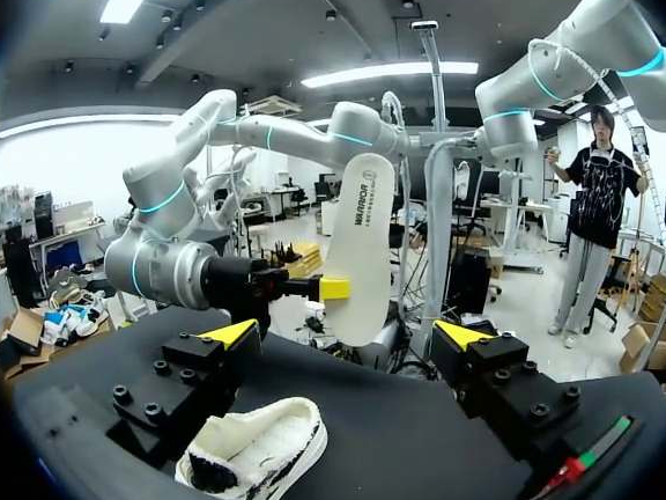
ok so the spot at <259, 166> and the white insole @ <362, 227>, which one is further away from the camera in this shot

The farther one is the spot at <259, 166>.

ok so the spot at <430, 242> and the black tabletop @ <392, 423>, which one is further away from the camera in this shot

The farther one is the spot at <430, 242>.

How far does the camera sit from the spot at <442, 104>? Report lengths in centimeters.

About 80.0 cm.

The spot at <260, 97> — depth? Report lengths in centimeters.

It's roughly 466.4 cm from the lens.

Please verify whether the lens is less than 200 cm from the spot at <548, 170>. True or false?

False.

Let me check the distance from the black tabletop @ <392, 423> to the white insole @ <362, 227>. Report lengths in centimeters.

I'd say 26.4 cm.

